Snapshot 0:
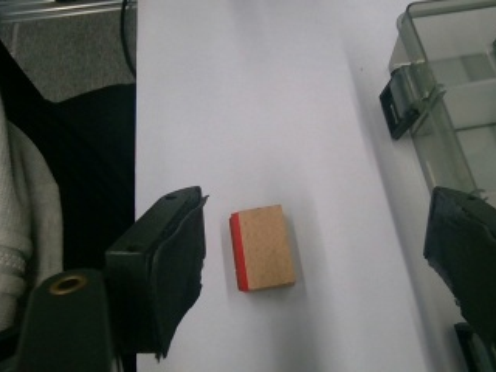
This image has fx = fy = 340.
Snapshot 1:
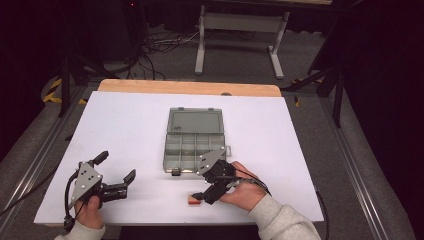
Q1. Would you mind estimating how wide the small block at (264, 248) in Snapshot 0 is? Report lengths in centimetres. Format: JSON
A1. {"answer_cm": 2.7}

